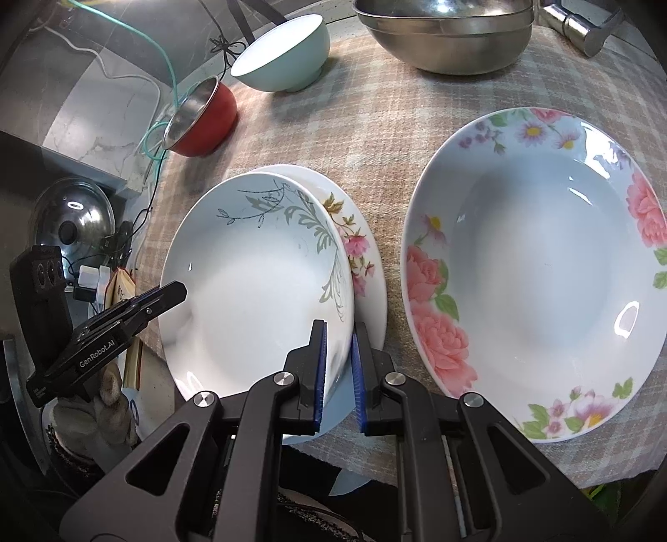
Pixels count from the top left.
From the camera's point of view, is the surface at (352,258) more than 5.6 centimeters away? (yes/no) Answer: Yes
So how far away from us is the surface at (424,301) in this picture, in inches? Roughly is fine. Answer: I'd estimate 4 inches.
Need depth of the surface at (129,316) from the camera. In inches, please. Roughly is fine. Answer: Close to 6 inches.
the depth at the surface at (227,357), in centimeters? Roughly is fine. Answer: Roughly 17 centimeters.
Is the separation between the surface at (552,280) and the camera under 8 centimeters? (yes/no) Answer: No
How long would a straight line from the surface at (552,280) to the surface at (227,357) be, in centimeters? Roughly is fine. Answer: Roughly 22 centimeters.
